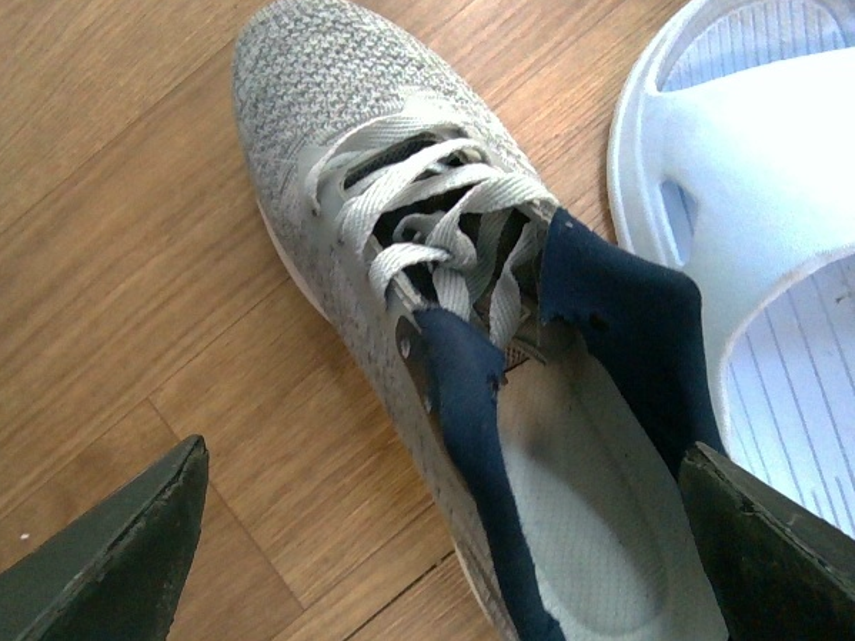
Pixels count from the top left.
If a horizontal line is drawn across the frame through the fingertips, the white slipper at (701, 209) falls above it.
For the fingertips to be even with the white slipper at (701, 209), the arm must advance 9.4 centimeters.
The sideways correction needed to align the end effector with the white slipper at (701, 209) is 8.5 centimeters to the right.
